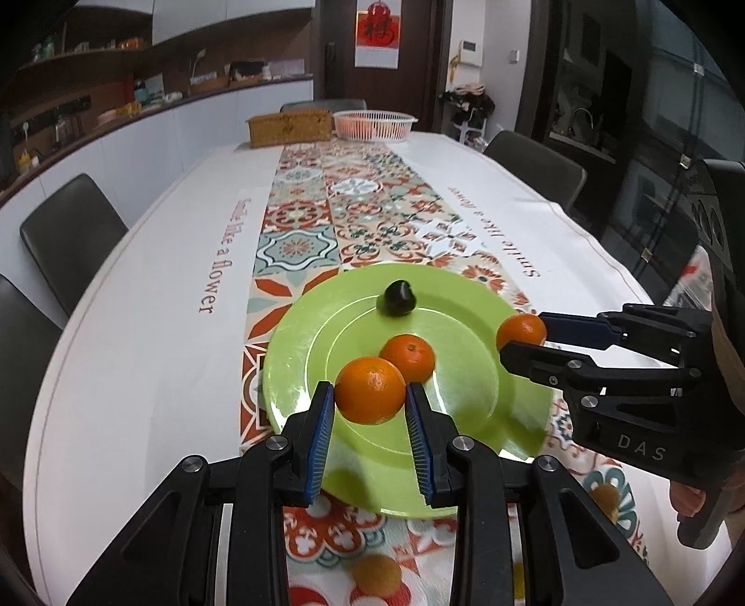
In reality, the dark fruit is 2.8 centimeters wide.
As for the orange and the white basket, the farther away is the white basket.
Relative to the camera, the dark fruit sits at a depth of 23.7 centimeters.
Depth comparison of the wicker box and the green plate: the farther is the wicker box.
